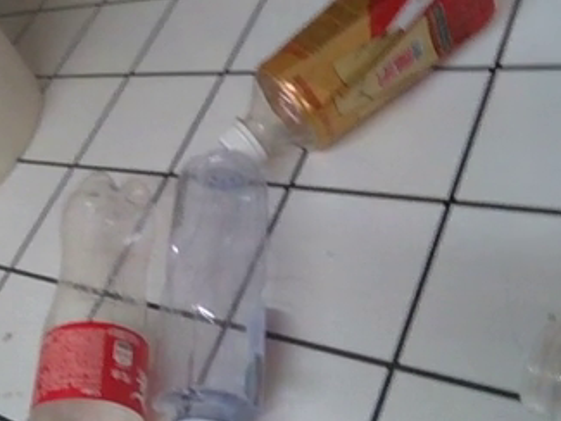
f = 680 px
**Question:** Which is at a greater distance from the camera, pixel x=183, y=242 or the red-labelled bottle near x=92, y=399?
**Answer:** pixel x=183, y=242

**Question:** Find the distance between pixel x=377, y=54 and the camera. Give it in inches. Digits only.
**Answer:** 16.1

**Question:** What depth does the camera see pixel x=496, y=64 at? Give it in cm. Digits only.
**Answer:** 43.9

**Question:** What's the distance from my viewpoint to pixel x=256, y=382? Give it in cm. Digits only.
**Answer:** 34.7

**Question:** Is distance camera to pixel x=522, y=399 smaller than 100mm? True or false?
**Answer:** False.

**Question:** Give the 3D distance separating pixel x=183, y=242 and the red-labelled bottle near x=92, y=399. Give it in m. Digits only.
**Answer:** 0.102

